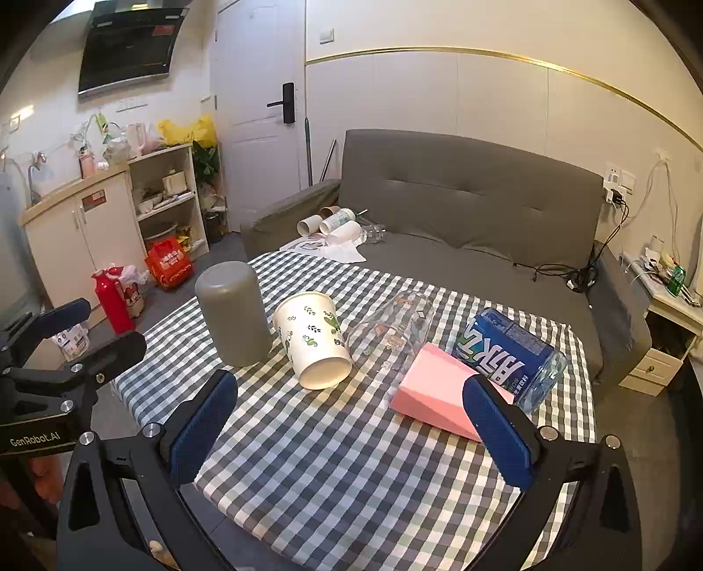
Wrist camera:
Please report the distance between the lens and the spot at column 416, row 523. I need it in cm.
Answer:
The spot at column 416, row 523 sits about 14.7 centimeters away.
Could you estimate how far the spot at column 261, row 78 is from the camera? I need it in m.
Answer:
1.228 meters from the camera.
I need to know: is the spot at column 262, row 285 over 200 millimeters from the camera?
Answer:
yes
